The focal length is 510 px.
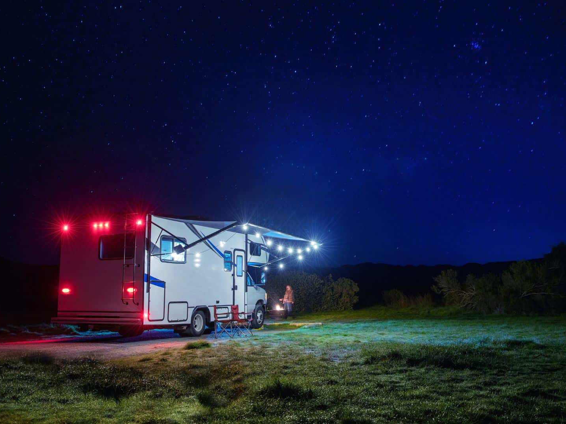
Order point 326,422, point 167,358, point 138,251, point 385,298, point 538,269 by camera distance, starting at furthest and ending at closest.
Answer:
point 385,298 → point 538,269 → point 138,251 → point 167,358 → point 326,422

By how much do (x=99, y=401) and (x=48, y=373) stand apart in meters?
1.73

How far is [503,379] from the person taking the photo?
5.97 m

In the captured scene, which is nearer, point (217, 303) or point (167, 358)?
point (167, 358)

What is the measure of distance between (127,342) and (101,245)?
2.30 meters

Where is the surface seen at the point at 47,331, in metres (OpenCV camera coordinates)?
(-6.78, 3.44, 14.75)

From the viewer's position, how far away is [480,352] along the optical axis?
7897 mm

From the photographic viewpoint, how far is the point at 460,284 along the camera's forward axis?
21.4 metres

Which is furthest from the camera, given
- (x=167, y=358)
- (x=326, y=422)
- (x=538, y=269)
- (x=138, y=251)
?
(x=538, y=269)

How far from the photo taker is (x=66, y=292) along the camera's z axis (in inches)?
463

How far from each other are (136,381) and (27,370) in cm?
180

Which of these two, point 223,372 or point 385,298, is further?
point 385,298

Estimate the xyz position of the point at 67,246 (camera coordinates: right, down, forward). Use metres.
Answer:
(-5.07, 0.82, 12.00)

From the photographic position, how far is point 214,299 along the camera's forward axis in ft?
43.5

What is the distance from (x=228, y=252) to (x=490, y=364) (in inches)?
336

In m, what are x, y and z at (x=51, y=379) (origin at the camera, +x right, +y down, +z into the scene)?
(-2.87, 2.08, 6.34)

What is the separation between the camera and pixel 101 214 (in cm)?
1167

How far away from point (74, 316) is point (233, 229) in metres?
4.58

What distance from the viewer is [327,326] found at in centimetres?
1588

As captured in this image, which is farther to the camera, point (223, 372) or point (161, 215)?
point (161, 215)

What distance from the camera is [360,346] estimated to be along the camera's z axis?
910 cm

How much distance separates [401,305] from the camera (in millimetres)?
23530

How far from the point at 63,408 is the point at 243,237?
10148 millimetres
